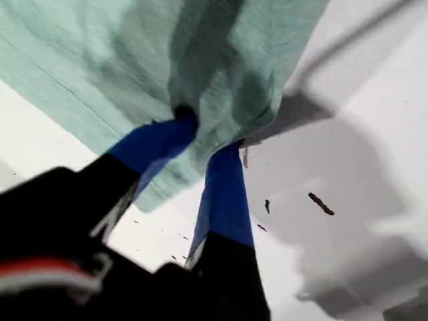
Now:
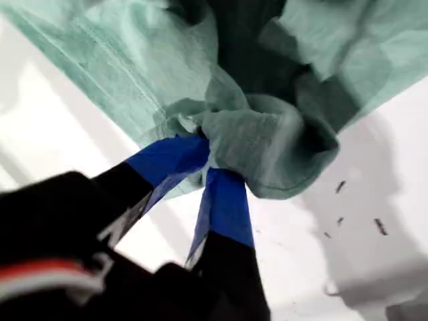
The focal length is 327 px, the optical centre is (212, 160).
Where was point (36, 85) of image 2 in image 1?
out of view
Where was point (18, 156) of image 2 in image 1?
out of view
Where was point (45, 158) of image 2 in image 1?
out of view
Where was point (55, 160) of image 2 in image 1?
out of view
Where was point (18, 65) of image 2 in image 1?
out of view
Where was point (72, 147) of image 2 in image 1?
out of view
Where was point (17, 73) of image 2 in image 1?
out of view
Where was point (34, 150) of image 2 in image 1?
out of view
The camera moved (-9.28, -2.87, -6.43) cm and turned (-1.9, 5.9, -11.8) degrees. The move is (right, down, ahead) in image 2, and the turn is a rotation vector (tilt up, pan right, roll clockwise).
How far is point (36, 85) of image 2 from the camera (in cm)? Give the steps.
In image 1: out of view, so can't triangulate
Depth by eye ≈ 23.3 cm
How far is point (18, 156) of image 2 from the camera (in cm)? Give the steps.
In image 1: out of view, so can't triangulate
Depth by eye ≈ 30.1 cm
